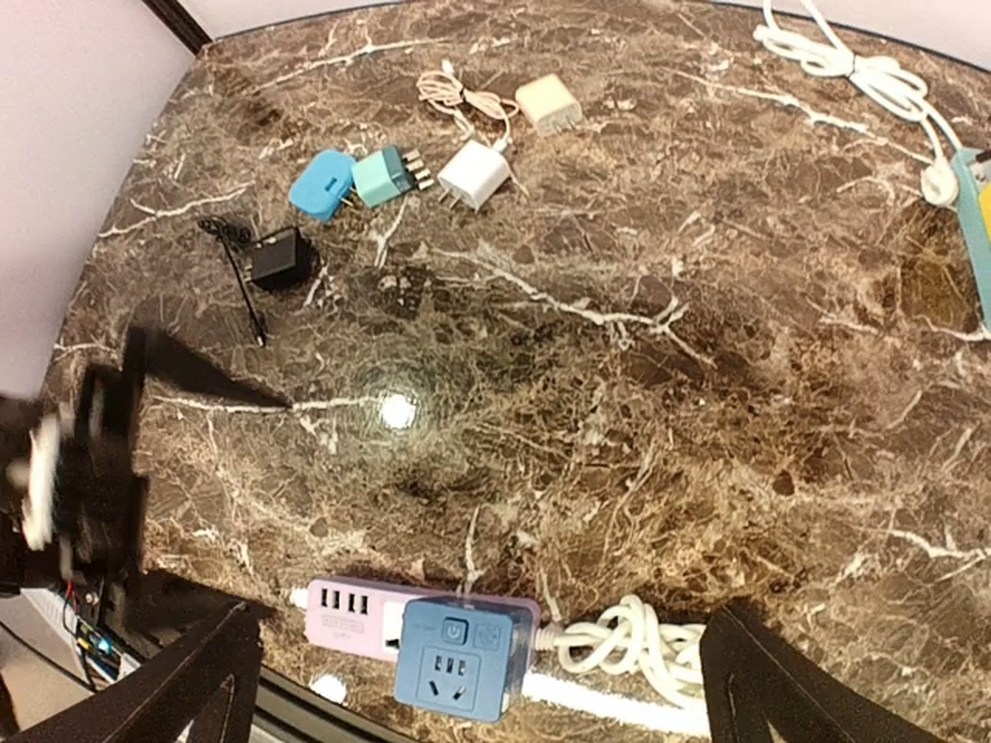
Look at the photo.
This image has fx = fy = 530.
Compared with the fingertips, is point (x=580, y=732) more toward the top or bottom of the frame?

bottom

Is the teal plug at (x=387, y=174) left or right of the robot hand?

left

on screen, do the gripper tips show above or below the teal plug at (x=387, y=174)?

below

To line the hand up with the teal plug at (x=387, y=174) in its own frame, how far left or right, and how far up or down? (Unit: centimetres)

left by 8.0 centimetres, up by 5.7 centimetres

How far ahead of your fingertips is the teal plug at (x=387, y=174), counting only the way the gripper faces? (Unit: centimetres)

about 38.8 centimetres

